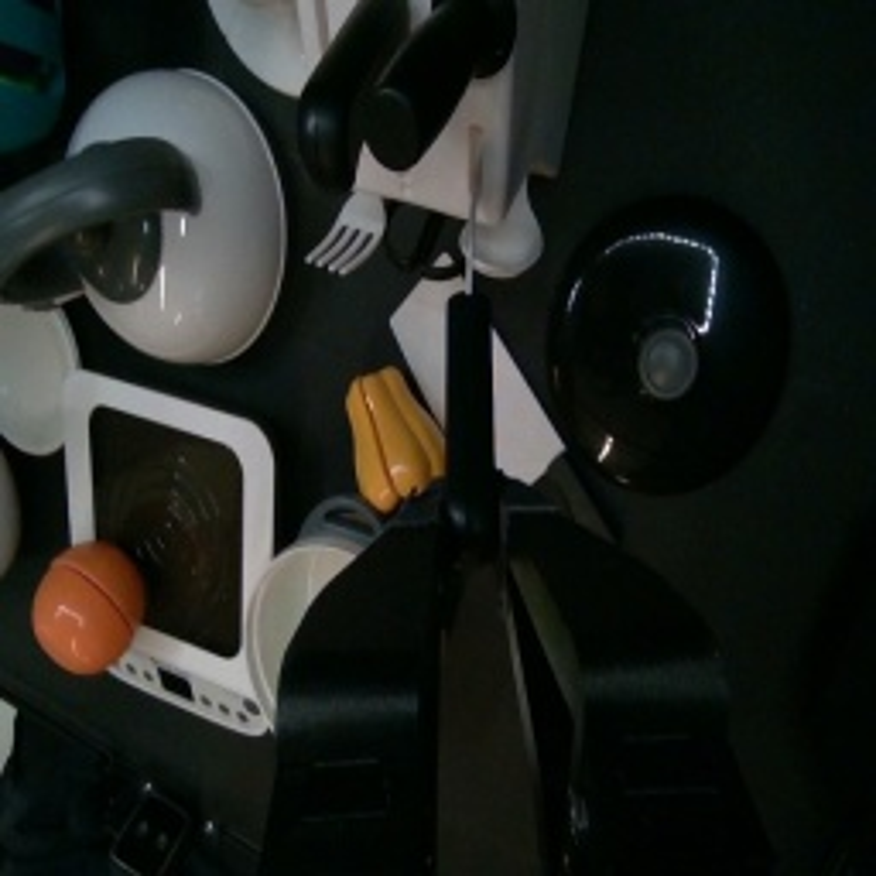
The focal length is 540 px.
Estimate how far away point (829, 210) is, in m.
0.24
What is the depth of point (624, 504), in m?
0.29
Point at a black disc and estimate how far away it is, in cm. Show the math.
Location: (668, 326)
Endpoints: (549, 345), (788, 345)
Size in pixels = 788 - 549 = 239 px
Actual size ≈ 10.8 cm
Distance from the camera = focal length * actual size / size in pixels = 540 * 10.8 / 239 = 24.4 cm
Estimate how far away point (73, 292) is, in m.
0.27
